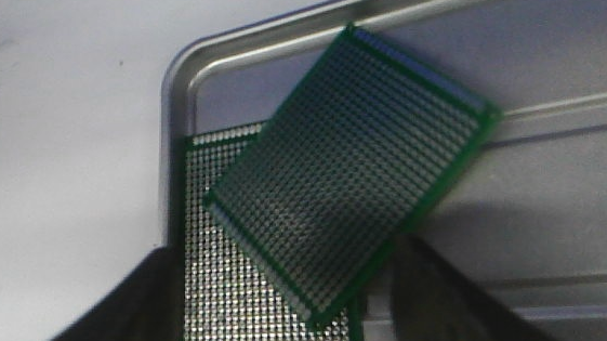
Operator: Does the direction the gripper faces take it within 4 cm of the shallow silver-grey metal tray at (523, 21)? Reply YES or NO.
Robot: NO
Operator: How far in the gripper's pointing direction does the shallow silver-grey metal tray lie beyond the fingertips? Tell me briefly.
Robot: Something like 6.3 cm.
